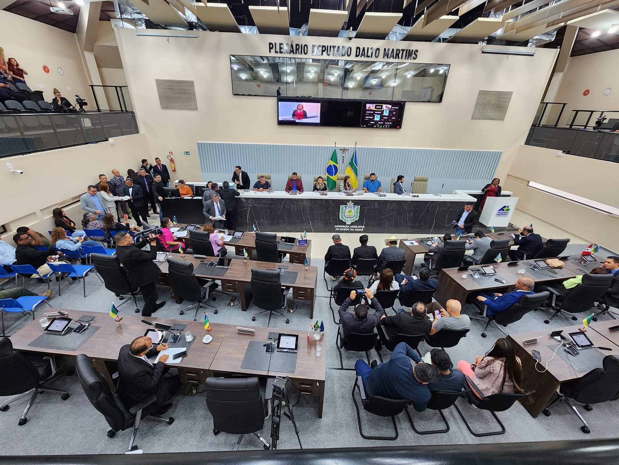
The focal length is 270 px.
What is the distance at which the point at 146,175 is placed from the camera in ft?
27.4

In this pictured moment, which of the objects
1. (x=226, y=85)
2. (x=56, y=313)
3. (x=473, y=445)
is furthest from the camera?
(x=226, y=85)

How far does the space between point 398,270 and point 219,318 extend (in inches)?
143

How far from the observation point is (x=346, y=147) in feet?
34.0

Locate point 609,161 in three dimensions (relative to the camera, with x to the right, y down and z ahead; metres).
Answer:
(8.51, -2.01, 7.76)

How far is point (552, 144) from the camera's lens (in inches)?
375

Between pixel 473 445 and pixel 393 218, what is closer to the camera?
pixel 473 445

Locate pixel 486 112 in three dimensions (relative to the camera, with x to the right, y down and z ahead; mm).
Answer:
(6576, -4450, 10188)

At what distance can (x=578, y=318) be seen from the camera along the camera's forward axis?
5281 millimetres

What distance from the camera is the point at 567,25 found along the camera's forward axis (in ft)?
32.6

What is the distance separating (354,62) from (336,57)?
612 millimetres

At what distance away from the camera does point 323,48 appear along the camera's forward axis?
9.05 meters

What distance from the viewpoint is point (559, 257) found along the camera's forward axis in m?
5.97

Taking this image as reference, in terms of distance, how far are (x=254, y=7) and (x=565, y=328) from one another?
999cm

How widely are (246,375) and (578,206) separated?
34.9ft

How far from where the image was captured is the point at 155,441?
3180mm

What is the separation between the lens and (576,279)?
4.93 meters

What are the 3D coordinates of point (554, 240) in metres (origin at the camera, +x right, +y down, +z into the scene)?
(5.33, 0.17, 5.95)

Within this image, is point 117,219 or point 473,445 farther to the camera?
point 117,219

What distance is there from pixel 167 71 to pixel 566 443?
11859 mm

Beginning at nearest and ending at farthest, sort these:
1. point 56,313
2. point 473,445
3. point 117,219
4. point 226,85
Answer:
point 473,445
point 56,313
point 117,219
point 226,85

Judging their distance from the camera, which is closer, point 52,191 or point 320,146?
point 52,191

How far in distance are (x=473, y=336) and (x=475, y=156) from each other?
829 cm
